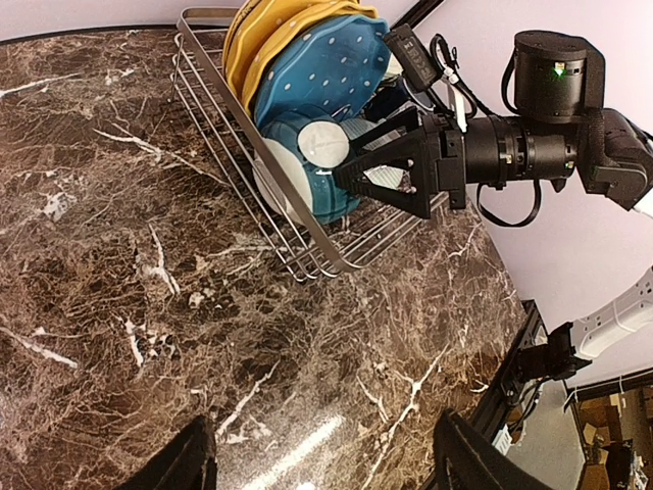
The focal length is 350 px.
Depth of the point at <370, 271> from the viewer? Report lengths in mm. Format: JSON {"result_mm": 444}
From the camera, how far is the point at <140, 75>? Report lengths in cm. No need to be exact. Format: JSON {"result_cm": 35}
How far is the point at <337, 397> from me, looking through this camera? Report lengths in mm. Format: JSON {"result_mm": 345}
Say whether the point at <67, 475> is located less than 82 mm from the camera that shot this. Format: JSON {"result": false}
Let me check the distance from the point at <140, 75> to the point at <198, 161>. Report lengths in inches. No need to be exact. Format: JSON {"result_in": 6}
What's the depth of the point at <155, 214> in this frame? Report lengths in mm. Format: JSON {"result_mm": 309}
